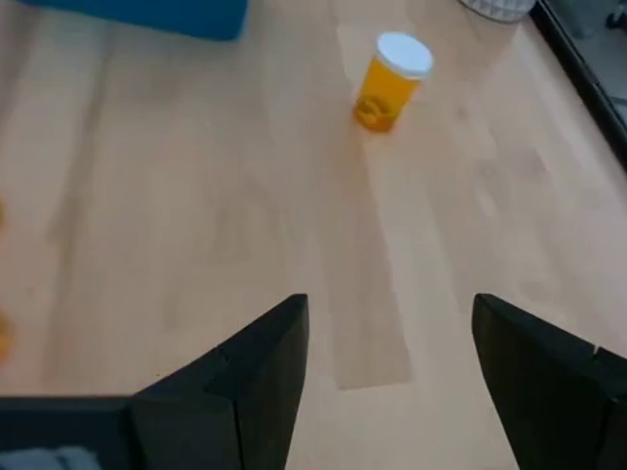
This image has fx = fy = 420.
Relative to the camera, point column 510, row 149 sits at a depth of thirty-eight centimetres.
The direct distance between point column 354, row 145 and point column 111, row 20 works out to twenty-one centimetres.
The camera sees point column 469, row 246 at a depth of thirty-one centimetres.
From the viewpoint of this photo, point column 354, row 145 is thirty-four centimetres away.
The straight-line distance between point column 510, row 149 and point column 336, row 197 is nineteen centimetres.
The estimated depth of point column 111, row 20 from the camera is thirty-four centimetres.
Comparing point column 33, row 122 and point column 619, row 99, the more distant object is point column 619, row 99.
Seen from the camera, point column 336, row 197 lies at a depth of thirty centimetres.
